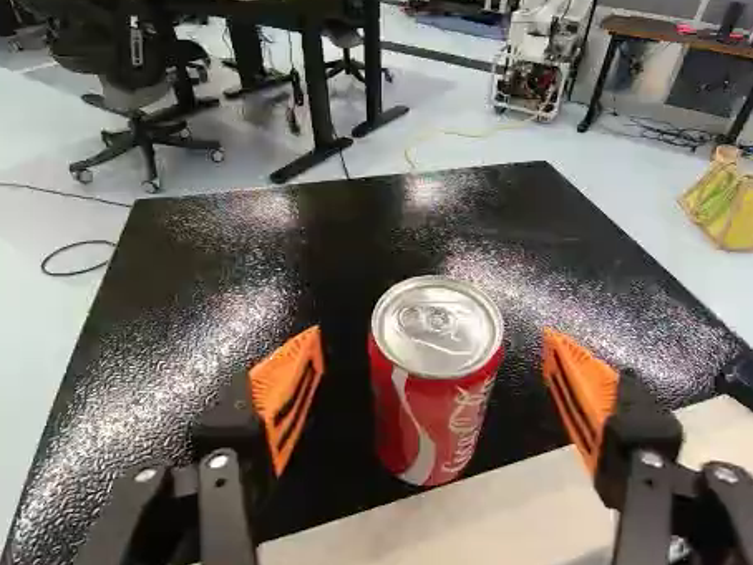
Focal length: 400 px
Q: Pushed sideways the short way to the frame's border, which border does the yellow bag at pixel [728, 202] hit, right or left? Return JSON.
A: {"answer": "right"}
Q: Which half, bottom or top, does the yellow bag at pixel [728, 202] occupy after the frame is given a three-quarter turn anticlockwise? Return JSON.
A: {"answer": "bottom"}
